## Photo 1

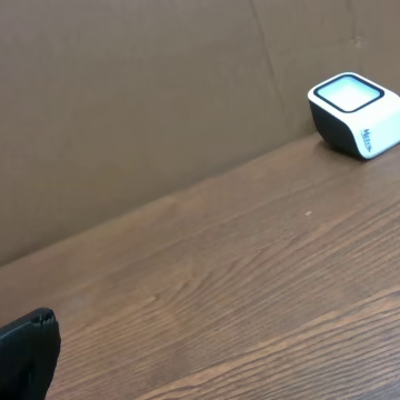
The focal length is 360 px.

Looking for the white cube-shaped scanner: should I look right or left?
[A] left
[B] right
B
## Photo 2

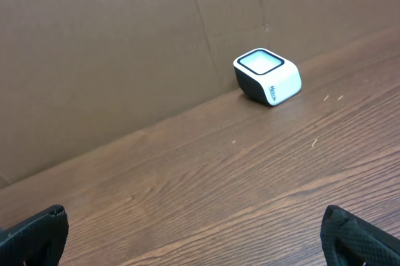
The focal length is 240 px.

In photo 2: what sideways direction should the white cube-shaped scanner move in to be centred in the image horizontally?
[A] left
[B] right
A
